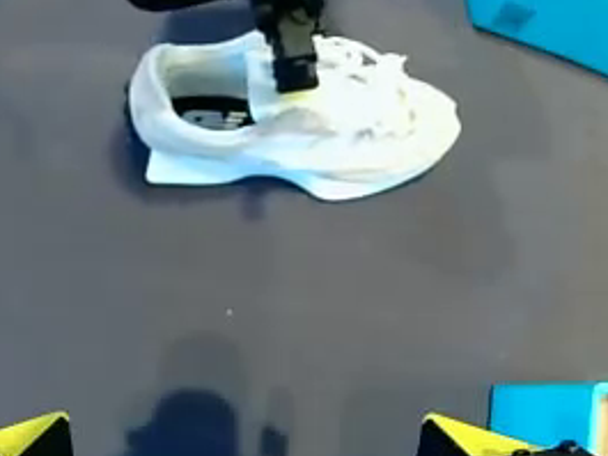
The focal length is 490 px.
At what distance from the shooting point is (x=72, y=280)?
370mm

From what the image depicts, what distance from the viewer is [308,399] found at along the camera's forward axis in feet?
1.25

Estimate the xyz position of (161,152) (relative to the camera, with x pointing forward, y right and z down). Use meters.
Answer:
(0.370, -0.112, -0.061)

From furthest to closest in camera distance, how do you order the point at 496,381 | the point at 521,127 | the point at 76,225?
the point at 521,127
the point at 496,381
the point at 76,225

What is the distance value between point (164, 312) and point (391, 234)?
0.689 ft

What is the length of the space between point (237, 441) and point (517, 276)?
306 mm

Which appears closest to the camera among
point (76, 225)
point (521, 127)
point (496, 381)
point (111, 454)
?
point (111, 454)

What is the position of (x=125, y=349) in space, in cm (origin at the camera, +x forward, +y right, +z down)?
(36.4, -14.4, 9.9)

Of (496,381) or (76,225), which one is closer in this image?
(76,225)

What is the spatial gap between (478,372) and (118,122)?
1.329 ft

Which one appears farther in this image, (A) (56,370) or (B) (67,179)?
(B) (67,179)

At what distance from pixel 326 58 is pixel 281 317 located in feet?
0.69

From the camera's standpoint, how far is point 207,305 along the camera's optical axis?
1.268ft

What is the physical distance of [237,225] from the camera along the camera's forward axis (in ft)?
1.34

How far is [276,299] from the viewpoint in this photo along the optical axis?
399 mm

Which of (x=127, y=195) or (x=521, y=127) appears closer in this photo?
(x=127, y=195)

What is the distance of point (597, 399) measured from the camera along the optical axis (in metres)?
0.28

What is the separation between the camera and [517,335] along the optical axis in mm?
431

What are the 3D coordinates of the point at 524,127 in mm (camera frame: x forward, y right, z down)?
(501, 251, -115)

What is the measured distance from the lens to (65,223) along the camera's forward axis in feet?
1.25

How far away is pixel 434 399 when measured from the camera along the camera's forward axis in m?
0.40

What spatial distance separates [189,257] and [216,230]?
0.03 m

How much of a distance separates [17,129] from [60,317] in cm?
18.9
